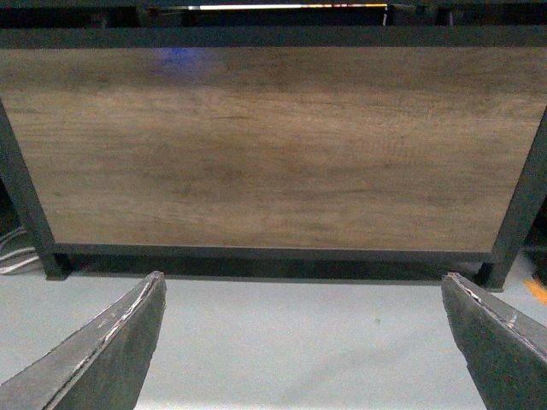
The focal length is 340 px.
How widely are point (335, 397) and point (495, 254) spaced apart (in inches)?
18.37

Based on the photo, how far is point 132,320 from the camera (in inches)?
3.15

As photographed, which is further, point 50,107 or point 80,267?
point 80,267

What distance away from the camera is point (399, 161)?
632 mm

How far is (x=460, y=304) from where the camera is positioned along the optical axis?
0.300ft

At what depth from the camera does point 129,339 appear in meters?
0.08

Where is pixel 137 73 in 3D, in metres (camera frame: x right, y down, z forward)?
(-0.229, -0.229, 0.568)

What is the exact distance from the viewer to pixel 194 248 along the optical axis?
0.77 m

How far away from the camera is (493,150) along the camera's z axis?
614 mm

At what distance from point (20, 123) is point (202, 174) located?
13.53 inches

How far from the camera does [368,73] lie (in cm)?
55.3

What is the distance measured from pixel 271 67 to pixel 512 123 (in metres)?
0.43

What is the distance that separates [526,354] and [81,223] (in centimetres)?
82.6

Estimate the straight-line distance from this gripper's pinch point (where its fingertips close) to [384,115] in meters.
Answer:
0.55

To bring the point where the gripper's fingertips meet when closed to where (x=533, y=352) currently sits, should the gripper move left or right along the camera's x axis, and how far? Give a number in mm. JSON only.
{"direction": "right", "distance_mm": 45}

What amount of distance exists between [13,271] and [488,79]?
3.697 feet

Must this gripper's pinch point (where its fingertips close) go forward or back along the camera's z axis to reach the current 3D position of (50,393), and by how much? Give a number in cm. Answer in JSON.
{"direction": "back", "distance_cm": 4.1}

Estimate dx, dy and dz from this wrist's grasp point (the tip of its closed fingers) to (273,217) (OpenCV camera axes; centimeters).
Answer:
(-0.9, -0.6, 61.3)

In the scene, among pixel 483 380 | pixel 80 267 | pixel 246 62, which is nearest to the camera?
pixel 483 380

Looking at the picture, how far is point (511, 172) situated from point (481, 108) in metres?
0.15

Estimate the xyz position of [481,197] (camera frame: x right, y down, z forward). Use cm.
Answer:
(41.1, -2.3, 66.6)

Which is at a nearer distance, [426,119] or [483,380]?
[483,380]

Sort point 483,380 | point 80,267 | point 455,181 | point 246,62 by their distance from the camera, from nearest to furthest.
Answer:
1. point 483,380
2. point 246,62
3. point 455,181
4. point 80,267

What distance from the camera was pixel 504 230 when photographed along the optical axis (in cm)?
70.3

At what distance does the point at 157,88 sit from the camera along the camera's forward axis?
1.903 ft

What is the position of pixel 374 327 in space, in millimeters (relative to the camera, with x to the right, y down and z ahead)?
(213, 249, 712)

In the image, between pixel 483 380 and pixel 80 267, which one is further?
pixel 80 267
